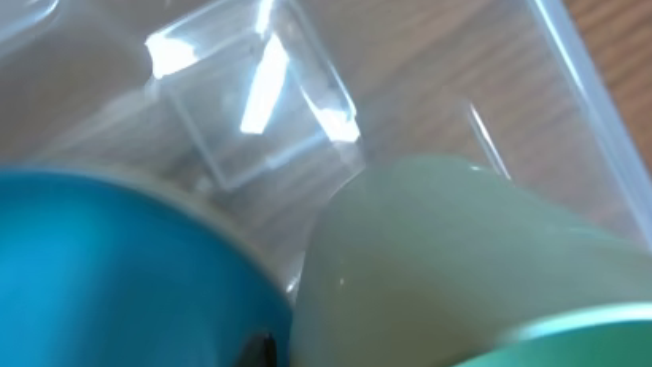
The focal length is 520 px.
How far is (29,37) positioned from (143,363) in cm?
14.9

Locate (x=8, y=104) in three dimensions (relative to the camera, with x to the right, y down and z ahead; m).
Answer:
(-0.140, -0.035, 0.218)

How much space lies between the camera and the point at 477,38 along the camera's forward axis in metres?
0.255

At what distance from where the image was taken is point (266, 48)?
23.6cm

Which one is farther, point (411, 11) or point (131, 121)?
point (411, 11)

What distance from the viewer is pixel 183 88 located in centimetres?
23.0

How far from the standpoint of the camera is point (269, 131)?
238 mm

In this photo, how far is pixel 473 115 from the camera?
0.256m

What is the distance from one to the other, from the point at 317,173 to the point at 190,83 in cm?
7.2

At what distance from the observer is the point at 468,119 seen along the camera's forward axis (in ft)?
0.839

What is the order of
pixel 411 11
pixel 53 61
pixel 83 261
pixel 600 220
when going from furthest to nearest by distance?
pixel 600 220 > pixel 411 11 > pixel 53 61 > pixel 83 261

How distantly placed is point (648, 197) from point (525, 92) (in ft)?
0.282

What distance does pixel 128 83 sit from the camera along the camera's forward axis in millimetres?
226

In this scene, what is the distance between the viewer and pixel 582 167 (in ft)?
0.878

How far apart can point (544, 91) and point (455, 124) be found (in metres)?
0.049

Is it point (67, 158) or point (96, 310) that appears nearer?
point (96, 310)

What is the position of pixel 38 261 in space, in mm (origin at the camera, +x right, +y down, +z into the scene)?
(-106, 29, 184)

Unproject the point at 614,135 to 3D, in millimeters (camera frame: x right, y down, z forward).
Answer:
(146, -24, 270)

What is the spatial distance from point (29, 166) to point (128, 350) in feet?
0.306

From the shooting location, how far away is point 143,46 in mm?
227

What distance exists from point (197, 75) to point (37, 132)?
0.248 ft

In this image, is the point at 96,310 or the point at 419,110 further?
the point at 419,110

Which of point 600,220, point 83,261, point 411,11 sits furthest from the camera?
point 600,220
